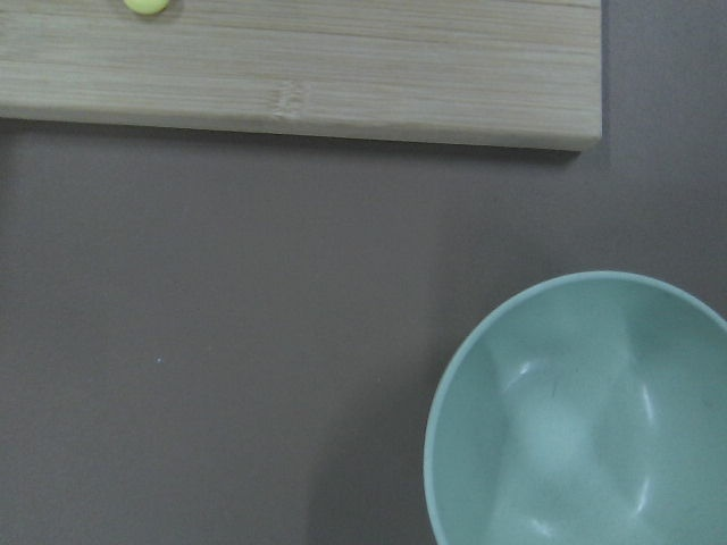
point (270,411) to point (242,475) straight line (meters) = 0.029
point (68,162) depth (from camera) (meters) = 0.230
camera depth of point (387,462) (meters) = 0.230
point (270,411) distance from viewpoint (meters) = 0.228
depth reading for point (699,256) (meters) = 0.248
